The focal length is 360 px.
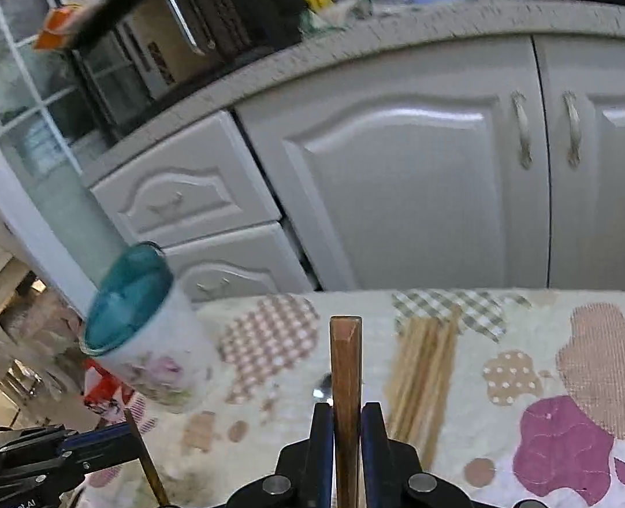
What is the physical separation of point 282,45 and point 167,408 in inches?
21.98

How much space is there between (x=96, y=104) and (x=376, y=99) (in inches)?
27.19

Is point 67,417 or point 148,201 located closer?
point 148,201

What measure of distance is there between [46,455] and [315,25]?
577mm

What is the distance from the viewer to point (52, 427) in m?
0.184

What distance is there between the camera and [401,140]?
18.98 inches

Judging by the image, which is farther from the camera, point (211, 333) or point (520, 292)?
point (211, 333)

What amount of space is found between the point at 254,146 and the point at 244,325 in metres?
0.308

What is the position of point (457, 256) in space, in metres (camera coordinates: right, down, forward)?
(0.243, -0.001, 0.568)

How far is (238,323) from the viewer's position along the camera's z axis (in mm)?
409

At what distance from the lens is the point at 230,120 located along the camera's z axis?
535mm

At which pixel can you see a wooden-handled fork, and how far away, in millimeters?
(346, 436), 106 millimeters

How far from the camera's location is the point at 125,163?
65.9 cm

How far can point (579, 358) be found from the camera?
0.208m

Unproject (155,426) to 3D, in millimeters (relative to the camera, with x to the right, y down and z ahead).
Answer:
(-174, 177, 325)

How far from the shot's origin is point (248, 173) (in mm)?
582

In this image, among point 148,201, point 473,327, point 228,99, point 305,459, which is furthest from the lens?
point 148,201

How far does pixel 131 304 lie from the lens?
0.356 m
